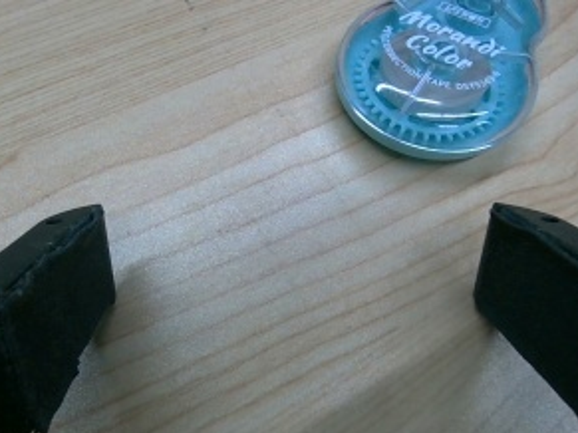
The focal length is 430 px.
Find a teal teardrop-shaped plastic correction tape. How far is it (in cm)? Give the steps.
Position in the image: (437, 84)
Edge pixels: (336, 80), (535, 80)
Size in pixels = 535 - 336 = 199 px
True size ~ 4.9 cm
Depth = focal length * true size / size in pixels = 430 * 4.9 / 199 = 10.6 cm
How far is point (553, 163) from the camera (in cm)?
11.2
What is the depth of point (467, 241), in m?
0.103
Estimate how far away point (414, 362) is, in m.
0.091
